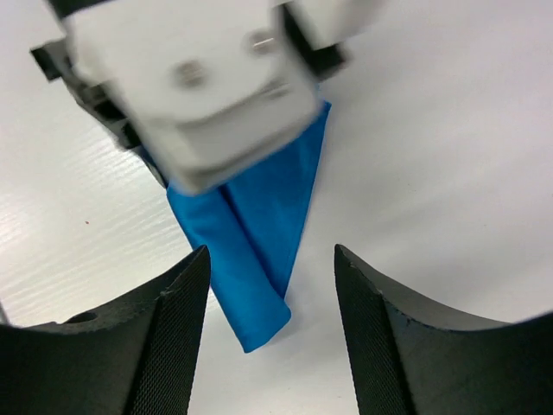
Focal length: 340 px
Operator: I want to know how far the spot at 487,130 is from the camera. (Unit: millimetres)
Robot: 240 mm
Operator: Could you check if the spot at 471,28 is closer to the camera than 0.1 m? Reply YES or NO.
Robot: NO
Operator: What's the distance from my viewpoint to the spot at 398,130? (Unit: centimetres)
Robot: 24 cm
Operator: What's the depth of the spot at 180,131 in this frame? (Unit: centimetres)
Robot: 8 cm
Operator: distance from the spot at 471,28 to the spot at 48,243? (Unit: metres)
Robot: 0.35 m
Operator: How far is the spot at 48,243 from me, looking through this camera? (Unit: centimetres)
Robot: 26 cm
